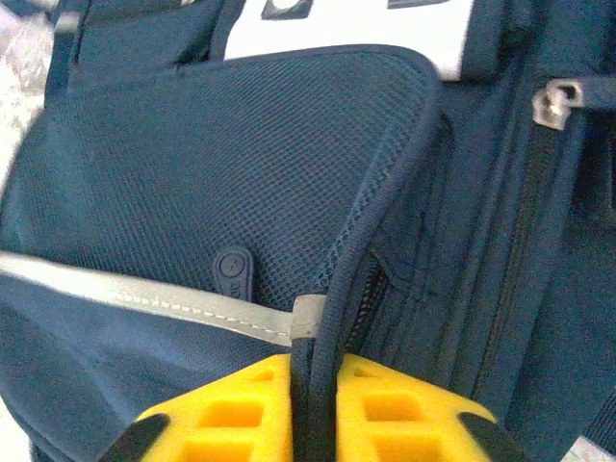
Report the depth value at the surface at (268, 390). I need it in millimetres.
Roughly 72 millimetres
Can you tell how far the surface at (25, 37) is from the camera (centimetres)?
Roughly 42.7 centimetres
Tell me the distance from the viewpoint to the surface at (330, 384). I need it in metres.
Roughly 0.074 metres
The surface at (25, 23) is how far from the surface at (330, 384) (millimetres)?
Roughly 559 millimetres
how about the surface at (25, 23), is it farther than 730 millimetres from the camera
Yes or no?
No
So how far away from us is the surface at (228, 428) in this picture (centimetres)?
Roughly 6.1 centimetres
